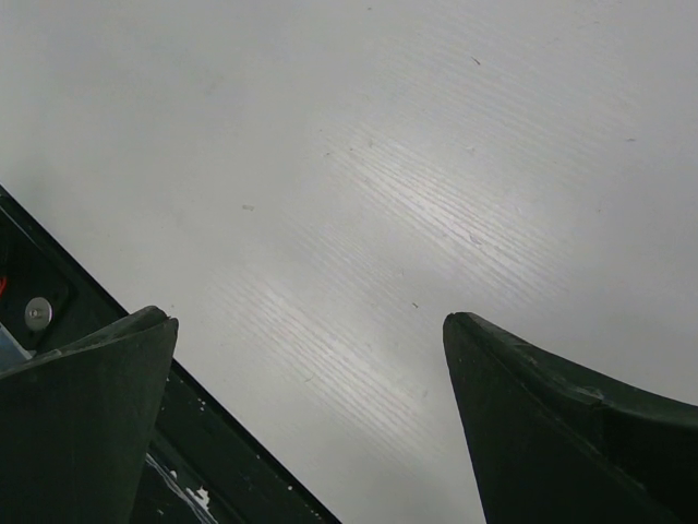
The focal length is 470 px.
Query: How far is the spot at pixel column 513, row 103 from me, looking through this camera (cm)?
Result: 31.4 centimeters
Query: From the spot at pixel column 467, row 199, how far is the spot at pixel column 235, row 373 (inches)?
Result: 8.1 inches
